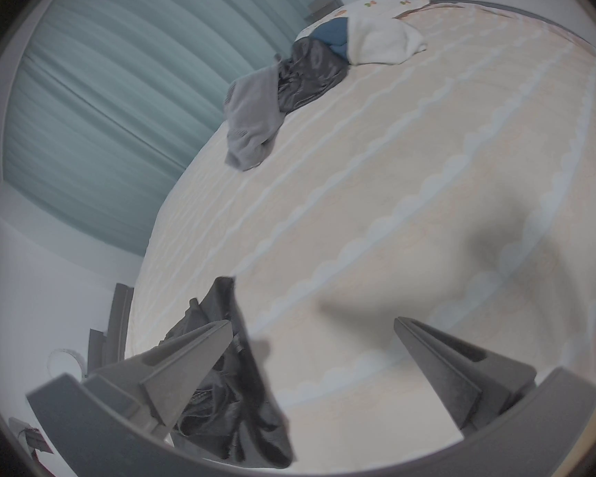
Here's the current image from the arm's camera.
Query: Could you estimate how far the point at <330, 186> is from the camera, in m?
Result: approximately 0.179 meters
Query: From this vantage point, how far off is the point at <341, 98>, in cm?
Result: approximately 23.7 centimeters
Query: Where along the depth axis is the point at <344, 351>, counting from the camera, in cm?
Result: approximately 11.2 centimeters
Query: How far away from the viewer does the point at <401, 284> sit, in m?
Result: approximately 0.106 meters
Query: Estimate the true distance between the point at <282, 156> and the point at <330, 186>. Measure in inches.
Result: approximately 5.1 inches
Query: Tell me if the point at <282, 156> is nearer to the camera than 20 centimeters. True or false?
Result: false
